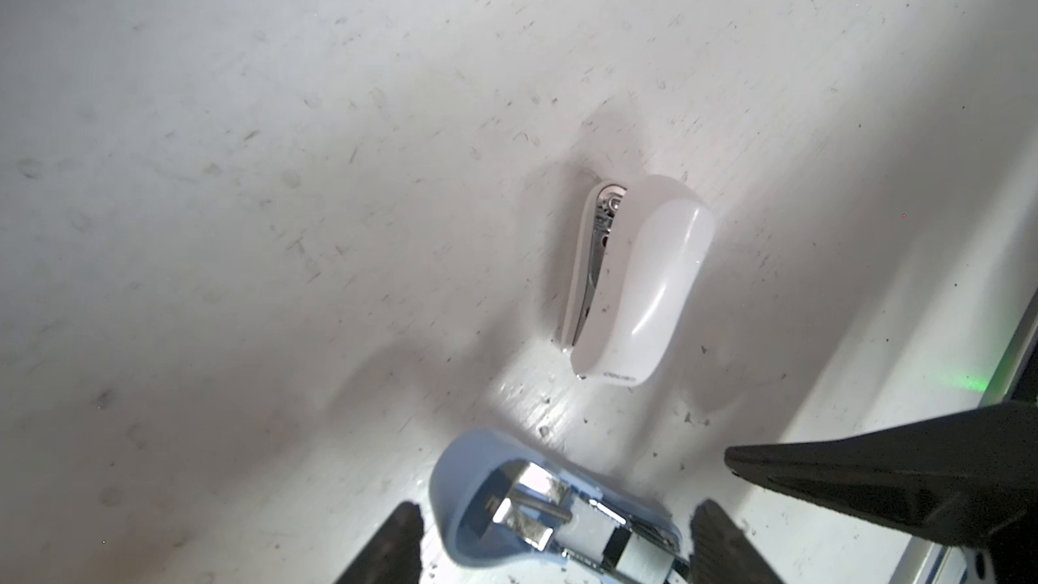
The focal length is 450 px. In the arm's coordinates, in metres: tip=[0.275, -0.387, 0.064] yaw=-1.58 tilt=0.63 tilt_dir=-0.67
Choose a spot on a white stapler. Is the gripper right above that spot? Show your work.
White stapler: at (637, 280)
Going straight down, the gripper lands at: (486, 446)
Gap right in the image ≈ 0.032 m
Gap up in the image ≈ 0.048 m
Image right, in the arm's axes = (cos(yaw), sin(yaw)) = (cos(-1.58), sin(-1.58)) = (-0.009, -1.000)
Image up, in the arm's axes = (-sin(yaw), cos(yaw)) = (1.000, -0.009)
Move = gap right × image right + gap up × image up = 0.032 × (-0.009, -1.000) + 0.048 × (1.000, -0.009) = (0.048, -0.032) m
Goal = tip + move = (0.275, -0.387) + (0.048, -0.032) = (0.323, -0.419) m
Distance to move = √(0.048² + (-0.032)²) = 0.058 m
Lined up (within 0.02 m)? 0.058 ≥ 0.02, so no
